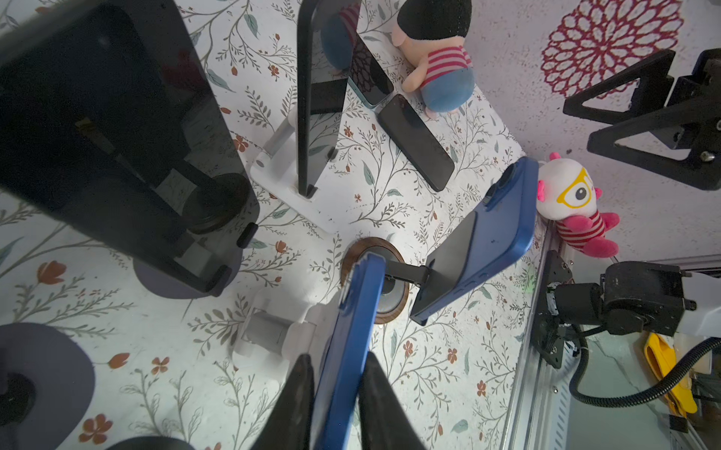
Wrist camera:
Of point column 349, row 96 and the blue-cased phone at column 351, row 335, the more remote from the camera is point column 349, row 96.
